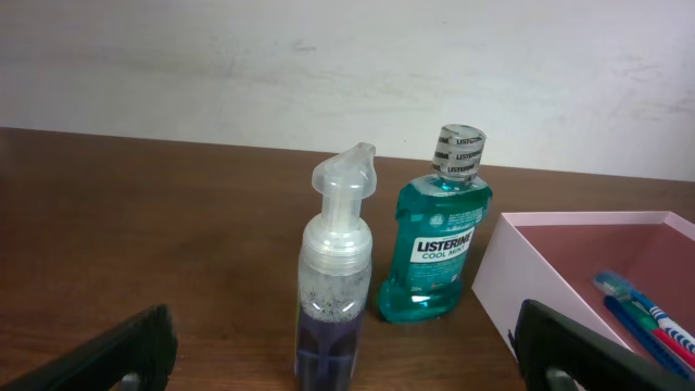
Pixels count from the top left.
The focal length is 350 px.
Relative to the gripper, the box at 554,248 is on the right.
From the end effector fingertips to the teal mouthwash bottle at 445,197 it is seventeen centimetres.
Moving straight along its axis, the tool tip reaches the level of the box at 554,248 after twenty centimetres.
